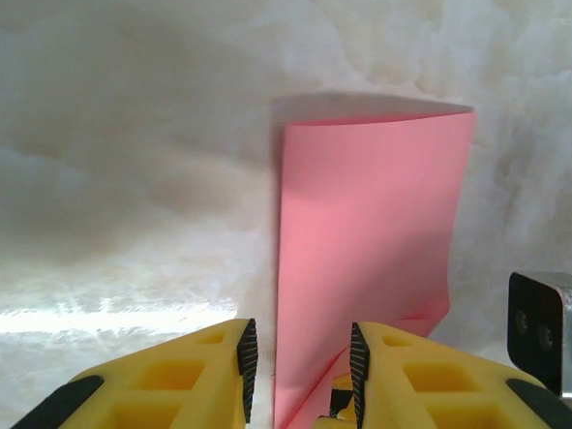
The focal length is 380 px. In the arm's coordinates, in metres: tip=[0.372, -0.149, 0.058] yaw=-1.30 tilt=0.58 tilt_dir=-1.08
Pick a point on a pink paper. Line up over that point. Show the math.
Pink paper: at (371, 184)
Spot straight below the gripper: (234, 264)
Error right in the picture ≈ 0.058 m
Error up in the picture ≈ 0.020 m
Picture right, in the arm's axes = (cos(yaw), sin(yaw)) = (cos(-1.30), sin(-1.30)) = (0.267, -0.964)
Picture up, in the arm's axes = (-sin(yaw), cos(yaw)) = (0.964, 0.267)
Move = error right * picture right + error up * picture up = 0.058 * (0.267, -0.964) + 0.020 * (0.964, 0.267) = (0.035, -0.051) m
New position = tip + move = (0.372, -0.149) + (0.035, -0.051) = (0.407, -0.200) m
Distance to move = sqrt(0.035^2 + (-0.051)^2) = 0.062 m
Lined up before moving (within 0.02 m)? 0.062 >= 0.02, so no
